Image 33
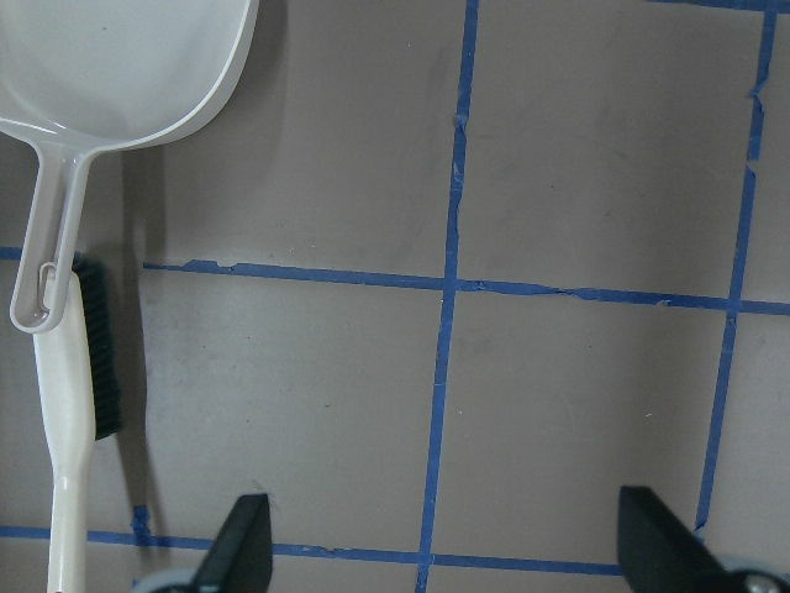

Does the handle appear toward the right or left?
Left.
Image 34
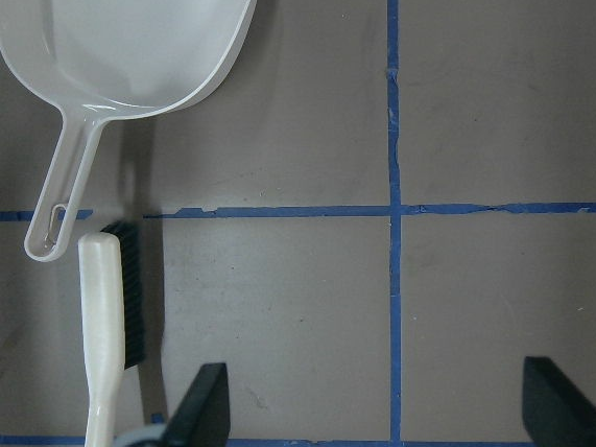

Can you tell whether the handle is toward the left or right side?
Left.
